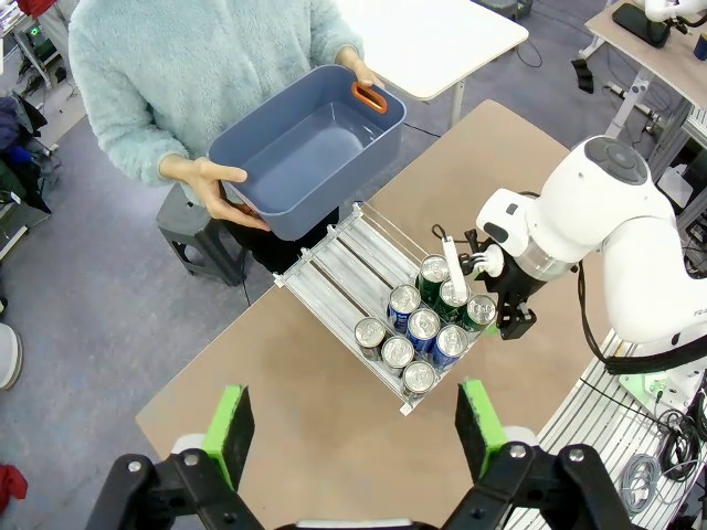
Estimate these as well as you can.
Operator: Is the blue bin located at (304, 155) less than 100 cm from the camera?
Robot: yes
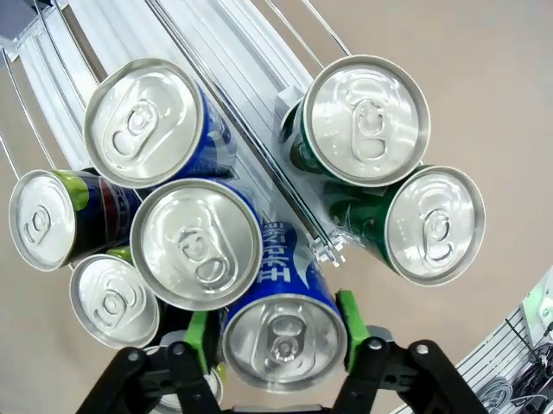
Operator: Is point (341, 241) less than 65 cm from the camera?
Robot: yes
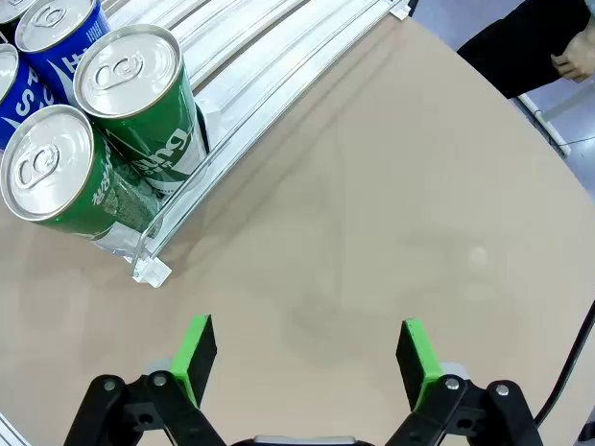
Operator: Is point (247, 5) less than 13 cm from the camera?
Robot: no
